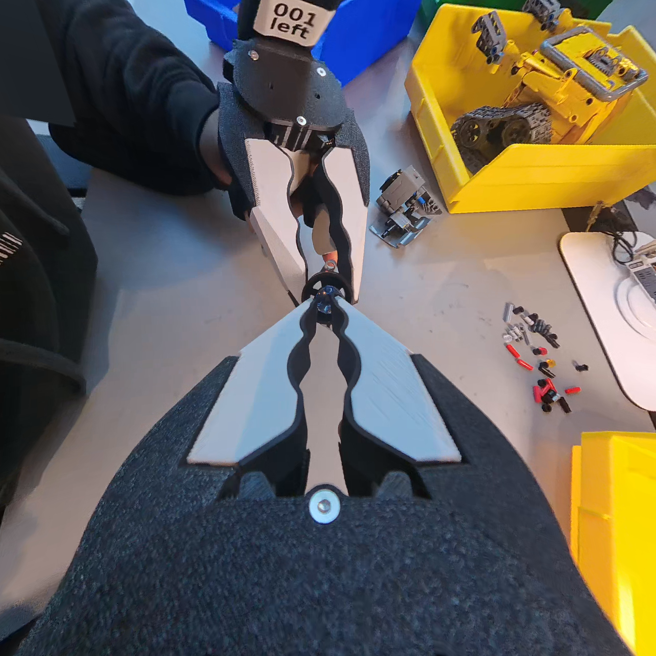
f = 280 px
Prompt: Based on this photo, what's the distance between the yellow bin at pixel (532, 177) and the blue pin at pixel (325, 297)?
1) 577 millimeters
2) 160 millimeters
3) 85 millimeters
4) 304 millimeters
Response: 4)

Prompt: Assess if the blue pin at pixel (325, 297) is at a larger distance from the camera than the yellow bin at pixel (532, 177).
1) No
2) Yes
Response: 1)

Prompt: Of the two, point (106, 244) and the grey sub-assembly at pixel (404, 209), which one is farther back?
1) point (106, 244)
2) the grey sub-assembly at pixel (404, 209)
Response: 2)

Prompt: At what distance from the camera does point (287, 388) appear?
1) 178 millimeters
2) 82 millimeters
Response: 2)

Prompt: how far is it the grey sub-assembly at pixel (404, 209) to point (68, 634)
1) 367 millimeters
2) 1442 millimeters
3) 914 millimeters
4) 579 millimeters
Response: 1)

